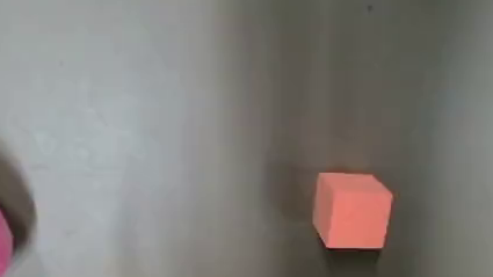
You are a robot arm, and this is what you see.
How about the orange block, does it exceed 13 centimetres across?
A) Yes B) No
B) No
